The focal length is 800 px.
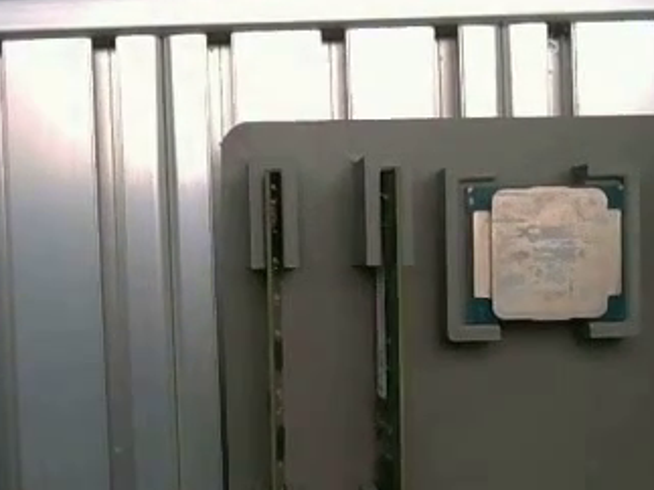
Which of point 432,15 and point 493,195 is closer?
point 493,195

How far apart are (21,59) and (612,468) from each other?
9.83 inches

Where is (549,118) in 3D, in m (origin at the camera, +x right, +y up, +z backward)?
(0.076, 0.043, -0.282)

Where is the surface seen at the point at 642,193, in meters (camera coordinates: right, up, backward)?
(0.108, 0.018, -0.284)

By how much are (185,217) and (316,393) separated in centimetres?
7.6

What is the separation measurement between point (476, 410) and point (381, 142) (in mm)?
97

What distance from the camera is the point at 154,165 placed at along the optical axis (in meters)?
0.275

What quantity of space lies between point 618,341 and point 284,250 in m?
0.122

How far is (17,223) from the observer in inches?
10.62

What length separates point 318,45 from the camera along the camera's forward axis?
28.2cm

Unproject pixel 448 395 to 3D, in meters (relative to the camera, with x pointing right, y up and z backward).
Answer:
(0.041, -0.052, -0.275)

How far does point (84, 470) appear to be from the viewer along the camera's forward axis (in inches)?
10.62

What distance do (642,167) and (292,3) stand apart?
0.134 m

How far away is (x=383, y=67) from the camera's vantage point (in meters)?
0.283

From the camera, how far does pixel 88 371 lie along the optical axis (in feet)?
0.889

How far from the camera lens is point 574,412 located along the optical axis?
0.280 m

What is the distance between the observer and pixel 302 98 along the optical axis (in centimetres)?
28.0

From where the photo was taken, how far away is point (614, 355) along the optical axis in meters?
0.282

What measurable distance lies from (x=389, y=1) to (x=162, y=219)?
0.110 metres
